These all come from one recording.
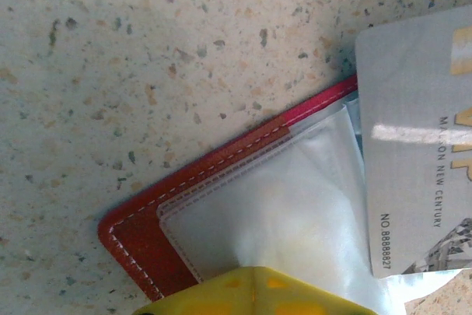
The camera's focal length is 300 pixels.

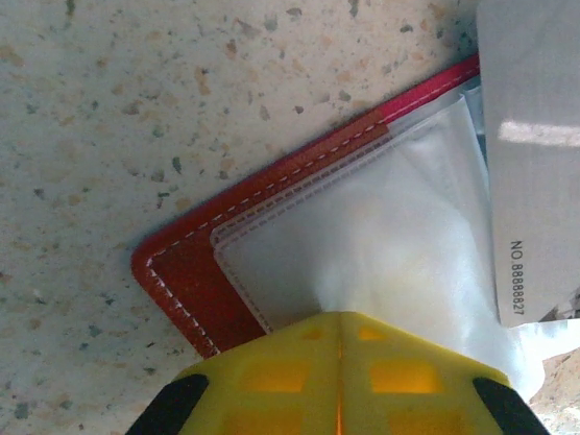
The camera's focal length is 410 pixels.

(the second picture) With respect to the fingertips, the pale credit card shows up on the right side of the frame.
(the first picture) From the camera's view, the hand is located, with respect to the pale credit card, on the left.
